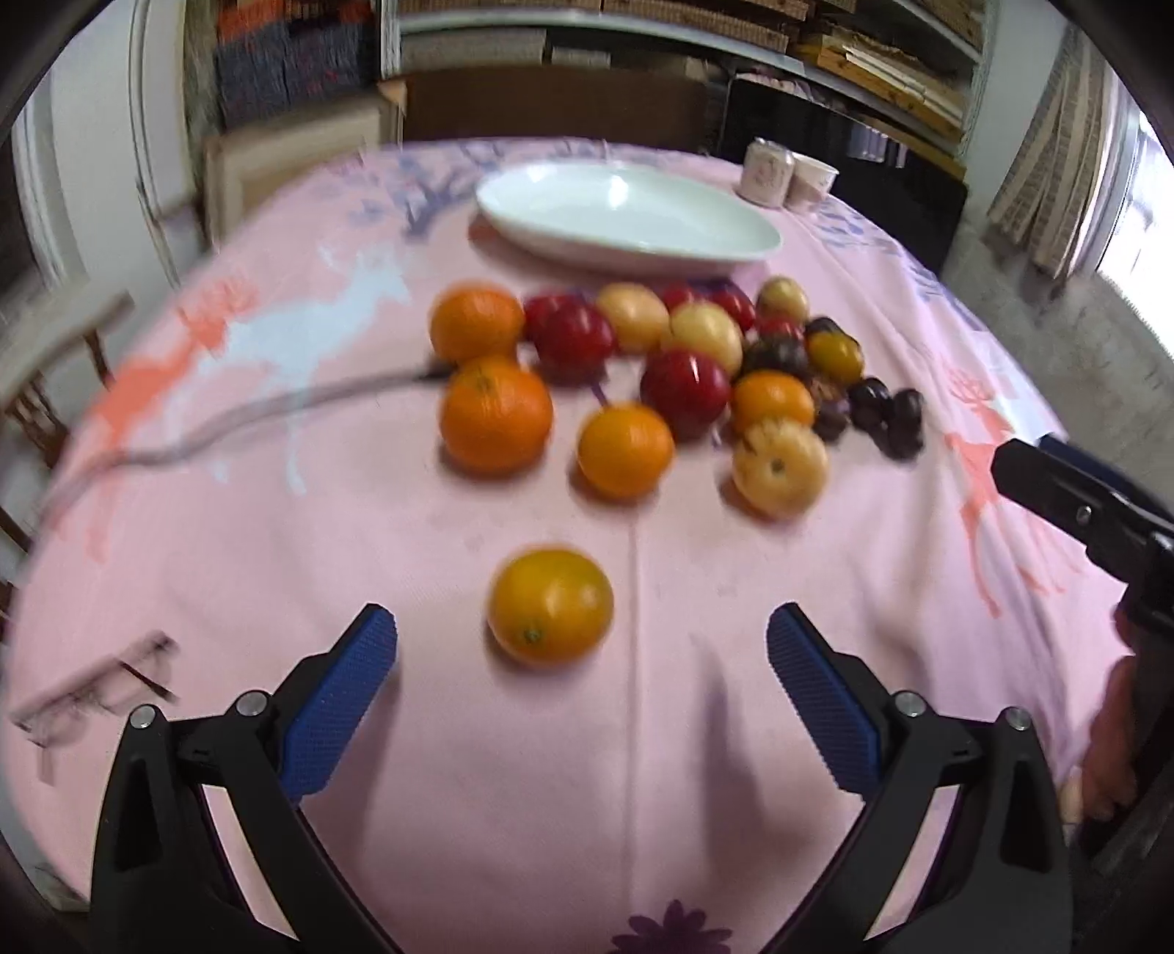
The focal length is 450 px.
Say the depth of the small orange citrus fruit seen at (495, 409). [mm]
159 mm.
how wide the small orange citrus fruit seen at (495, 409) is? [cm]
4.2 cm.
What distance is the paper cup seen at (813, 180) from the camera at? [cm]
44.2 cm.
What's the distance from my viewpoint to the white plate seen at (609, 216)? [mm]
355 mm.
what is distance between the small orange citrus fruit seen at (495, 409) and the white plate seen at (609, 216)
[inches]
11.6 in.
